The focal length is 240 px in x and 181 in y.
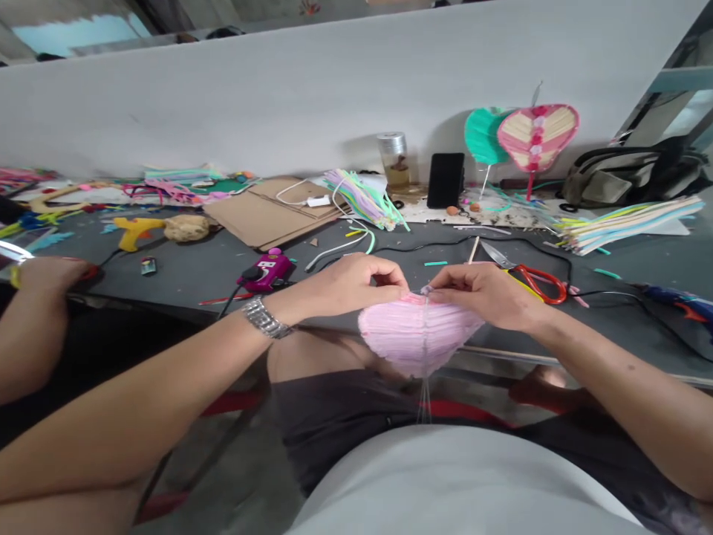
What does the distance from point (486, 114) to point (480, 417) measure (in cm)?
82.3

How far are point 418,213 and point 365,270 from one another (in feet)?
1.368

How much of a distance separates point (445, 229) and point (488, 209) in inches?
5.22

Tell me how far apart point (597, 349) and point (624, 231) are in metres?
0.409

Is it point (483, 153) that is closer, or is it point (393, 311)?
point (393, 311)

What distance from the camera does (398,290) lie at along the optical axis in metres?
0.247

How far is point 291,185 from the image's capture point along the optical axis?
779mm

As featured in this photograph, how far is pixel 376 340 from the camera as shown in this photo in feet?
0.925

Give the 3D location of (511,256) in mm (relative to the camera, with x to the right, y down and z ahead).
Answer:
(304, -29, 426)

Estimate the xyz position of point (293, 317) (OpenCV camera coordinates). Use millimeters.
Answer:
(-53, 59, 229)

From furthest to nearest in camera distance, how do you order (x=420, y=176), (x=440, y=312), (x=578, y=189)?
(x=420, y=176), (x=578, y=189), (x=440, y=312)

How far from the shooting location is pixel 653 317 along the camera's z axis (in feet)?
0.911

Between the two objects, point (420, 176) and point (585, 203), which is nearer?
point (585, 203)

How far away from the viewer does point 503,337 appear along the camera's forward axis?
1.011 ft

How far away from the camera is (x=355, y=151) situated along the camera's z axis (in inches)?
28.52

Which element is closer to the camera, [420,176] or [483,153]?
[483,153]

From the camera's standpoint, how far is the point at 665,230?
1.238 ft

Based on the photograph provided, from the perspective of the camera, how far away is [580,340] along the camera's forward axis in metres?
0.173

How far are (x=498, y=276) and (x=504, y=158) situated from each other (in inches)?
19.30

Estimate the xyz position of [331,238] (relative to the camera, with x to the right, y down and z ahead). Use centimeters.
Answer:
(-5.3, -9.0, 59.3)

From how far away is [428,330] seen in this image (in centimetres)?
27.8

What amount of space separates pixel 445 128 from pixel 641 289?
22.44 inches

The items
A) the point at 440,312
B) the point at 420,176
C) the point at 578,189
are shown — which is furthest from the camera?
the point at 420,176
